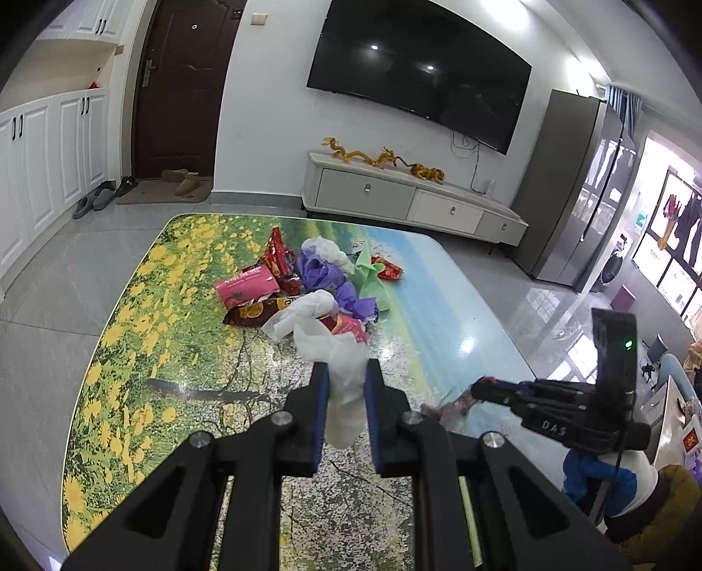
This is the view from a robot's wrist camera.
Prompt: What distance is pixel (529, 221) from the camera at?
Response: 1893 mm

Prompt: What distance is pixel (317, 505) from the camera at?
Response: 162 mm

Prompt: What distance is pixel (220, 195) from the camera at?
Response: 1556 mm

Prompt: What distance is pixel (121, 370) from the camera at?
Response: 194 mm

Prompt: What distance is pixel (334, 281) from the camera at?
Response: 340 mm

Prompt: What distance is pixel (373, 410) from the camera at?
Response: 84 mm

